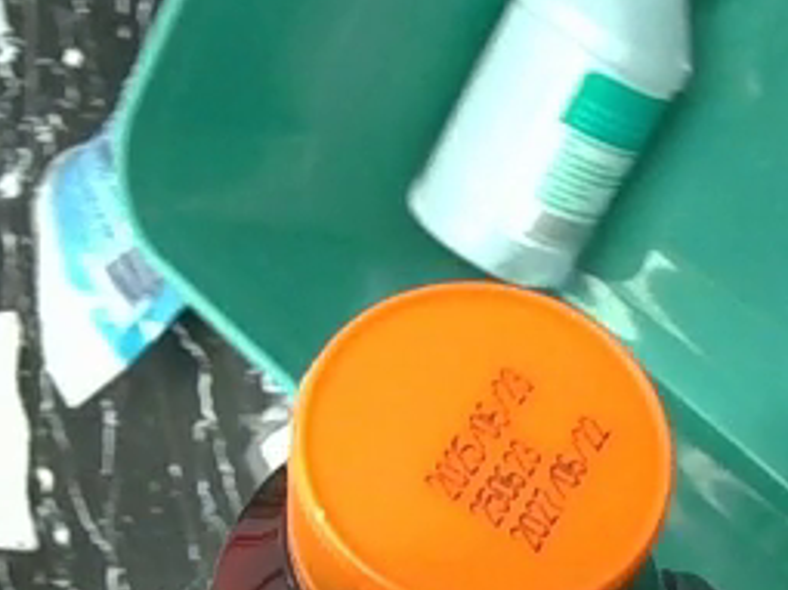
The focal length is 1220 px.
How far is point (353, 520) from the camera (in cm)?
8.7
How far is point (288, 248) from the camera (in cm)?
27.2
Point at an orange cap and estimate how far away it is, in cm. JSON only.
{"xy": [480, 437], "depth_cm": 9.0}
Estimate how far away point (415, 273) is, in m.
0.302
